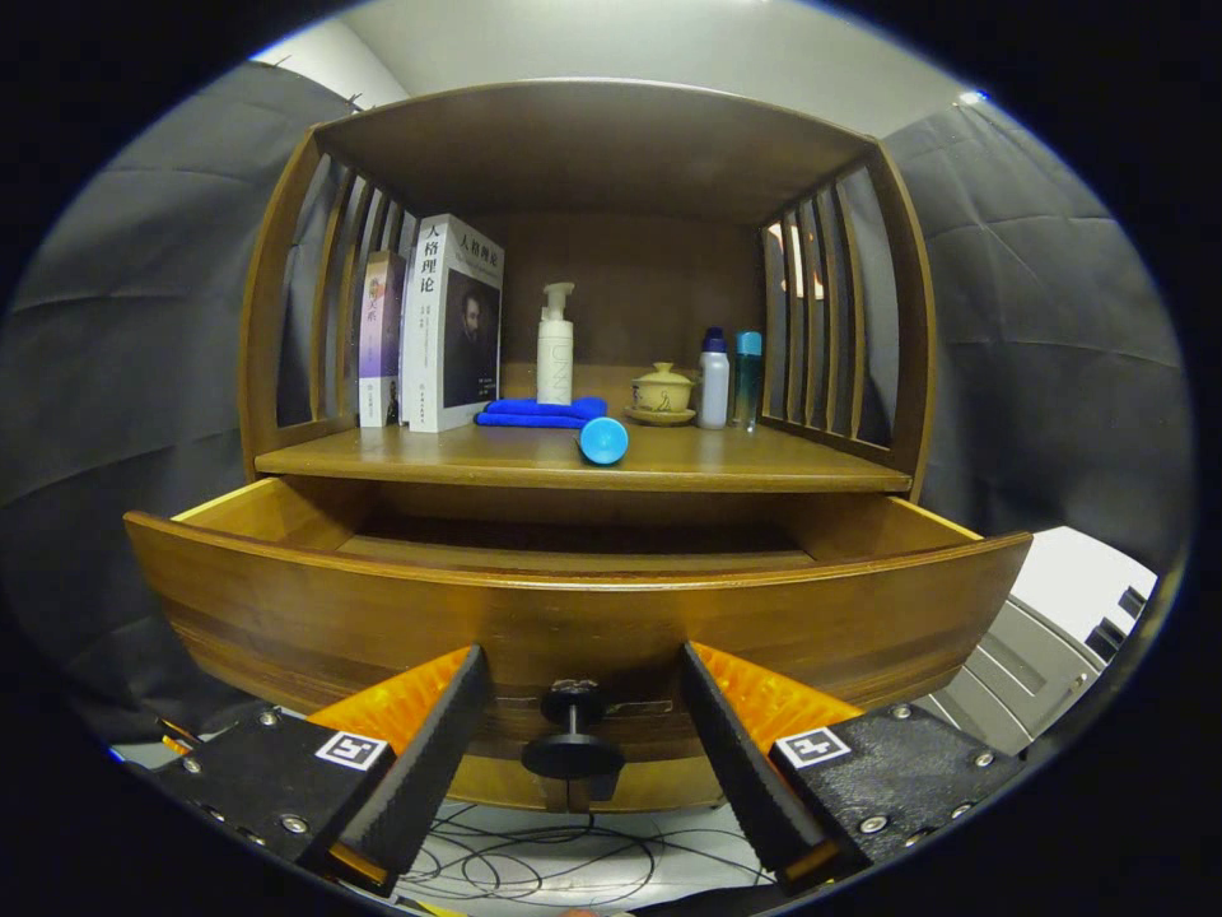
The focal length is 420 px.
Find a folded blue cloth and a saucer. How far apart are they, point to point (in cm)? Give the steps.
Folded blue cloth: at (533, 412), depth ≈ 45.6 cm
Saucer: at (663, 419), depth ≈ 48.4 cm
Offset in the image plane ≈ 15.0 cm
Depth offset = 48.4 - 45.6 = 2.8 cm
Straight-line distance = √(offset in the image plane² + depth offset²) = √(15.0² + 2.8²) = 15.3 cm
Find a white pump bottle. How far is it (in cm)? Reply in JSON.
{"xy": [554, 347], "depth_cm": 48.4}
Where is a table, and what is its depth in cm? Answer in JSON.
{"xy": [747, 469], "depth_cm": 28.3}
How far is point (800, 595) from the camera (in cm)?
13.4
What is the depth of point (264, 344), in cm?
24.9
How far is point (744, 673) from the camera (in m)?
0.113
